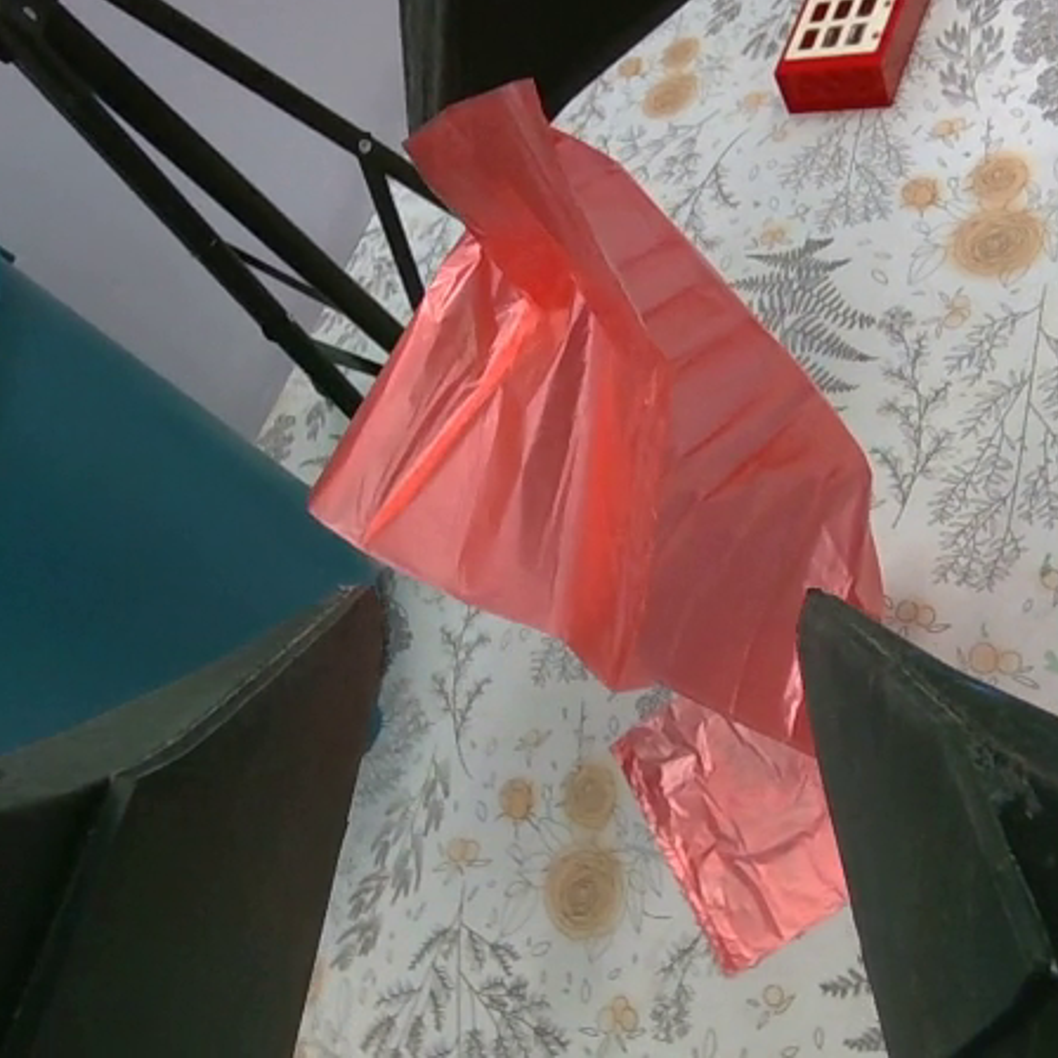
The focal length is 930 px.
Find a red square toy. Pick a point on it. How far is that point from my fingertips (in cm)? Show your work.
Where the fingertips would meet: at (589, 612), depth ≈ 14.9 cm
Red square toy: at (848, 43), depth ≈ 51.9 cm
Forward = object depth − fingertip depth = 51.9 − 14.9 = 37.0 cm
Right of the fingertips ≈ 14.3 cm
Down from the fingertips ≈ -27.5 cm
Straight-line distance = √(forward² + right² + down²) = √(37.0² + 14.3² + (-27.5)²) = 48.3 cm
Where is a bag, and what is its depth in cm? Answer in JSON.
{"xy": [586, 449], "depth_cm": 18.0}
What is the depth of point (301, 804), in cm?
11.2
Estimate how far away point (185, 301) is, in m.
0.624
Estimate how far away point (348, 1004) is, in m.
0.435
